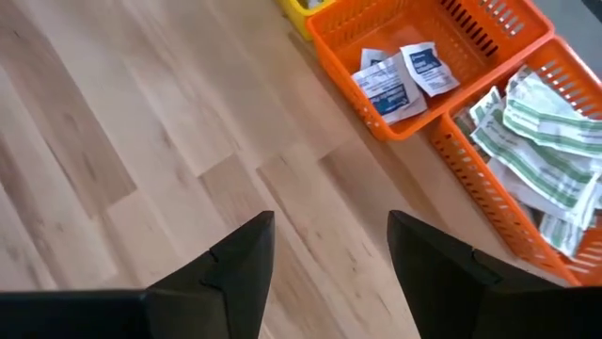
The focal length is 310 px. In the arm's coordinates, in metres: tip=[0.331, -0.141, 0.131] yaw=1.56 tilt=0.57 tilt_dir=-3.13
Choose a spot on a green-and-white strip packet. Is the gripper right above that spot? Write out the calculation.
Green-and-white strip packet: pixel (557, 172)
Going straight down, the gripper lands at: (319, 230)
Error right in the image ≈ 0.166 m
Error up in the image ≈ 0.040 m
Image right, in the arm's axes = (cos(yaw), sin(yaw)) = (cos(1.56), sin(1.56)) = (0.011, 1.000)
Image up, in the arm's axes = (-sin(yaw), cos(yaw)) = (-1.000, 0.011)
Move = error right · image right + error up · image up = 0.166 · (0.011, 1.000) + 0.040 · (-1.000, 0.011) = (-0.038, 0.166) m
New position = tip + move = (0.331, -0.141) + (-0.038, 0.166) = (0.293, 0.025) m
Length of the move = √((-0.038)² + 0.166²) = 0.170 m
Lined up (within 0.02 m)? 0.170 ≥ 0.02, so no
